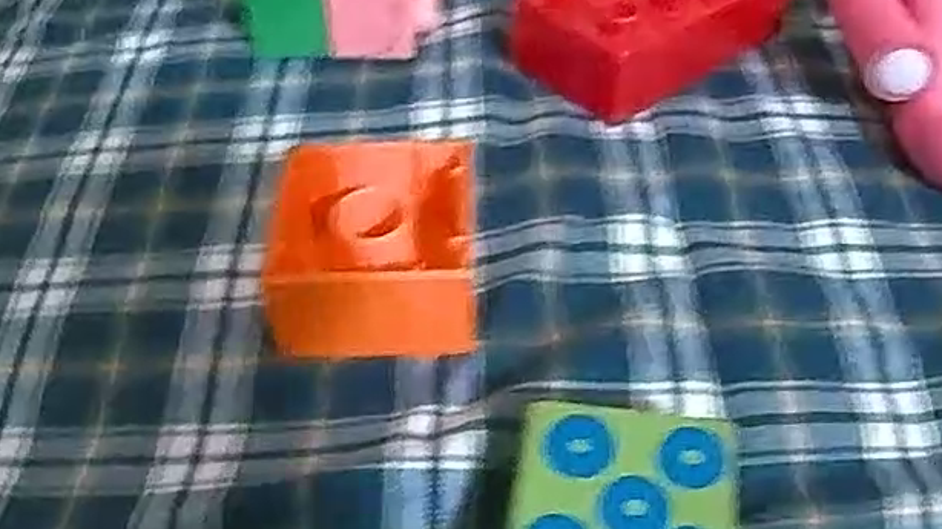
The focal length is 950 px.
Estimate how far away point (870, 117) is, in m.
0.196
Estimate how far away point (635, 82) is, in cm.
18.7
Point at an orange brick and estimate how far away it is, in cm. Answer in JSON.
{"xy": [365, 270], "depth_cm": 13.7}
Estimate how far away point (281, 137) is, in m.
0.191
